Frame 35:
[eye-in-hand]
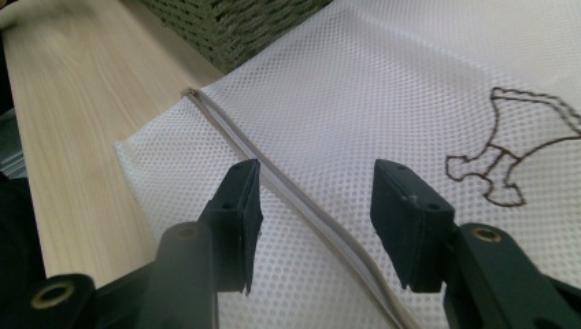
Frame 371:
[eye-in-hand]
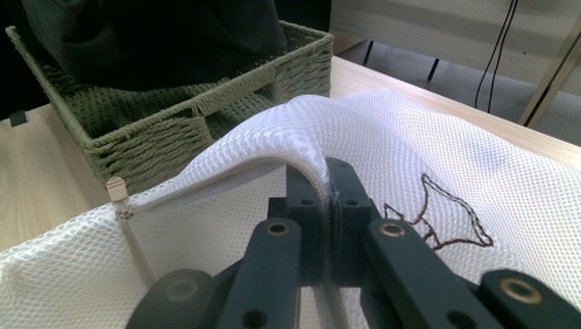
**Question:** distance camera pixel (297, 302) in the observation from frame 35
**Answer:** 14.1 centimeters.

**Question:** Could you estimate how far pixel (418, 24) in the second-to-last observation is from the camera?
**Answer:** 25.1 centimeters.

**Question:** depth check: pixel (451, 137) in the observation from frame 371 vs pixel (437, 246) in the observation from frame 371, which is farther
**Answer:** Pixel (451, 137) in the observation from frame 371.

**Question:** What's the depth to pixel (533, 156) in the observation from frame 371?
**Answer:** 27.5 centimeters.

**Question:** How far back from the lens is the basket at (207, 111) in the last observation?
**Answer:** 25.6 centimeters.

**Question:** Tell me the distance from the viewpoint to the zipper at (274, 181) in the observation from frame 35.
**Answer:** 18.3 centimeters.

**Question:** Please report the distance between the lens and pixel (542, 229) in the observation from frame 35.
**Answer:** 14.4 centimeters.

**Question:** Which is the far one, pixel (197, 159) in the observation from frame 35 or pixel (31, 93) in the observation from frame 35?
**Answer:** Pixel (31, 93) in the observation from frame 35.

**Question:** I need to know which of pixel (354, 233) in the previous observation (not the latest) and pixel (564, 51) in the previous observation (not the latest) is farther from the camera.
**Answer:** Pixel (564, 51) in the previous observation (not the latest).

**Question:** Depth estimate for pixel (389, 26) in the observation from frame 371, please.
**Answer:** 142.4 centimeters.

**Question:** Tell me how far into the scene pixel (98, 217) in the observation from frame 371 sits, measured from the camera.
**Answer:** 14.8 centimeters.

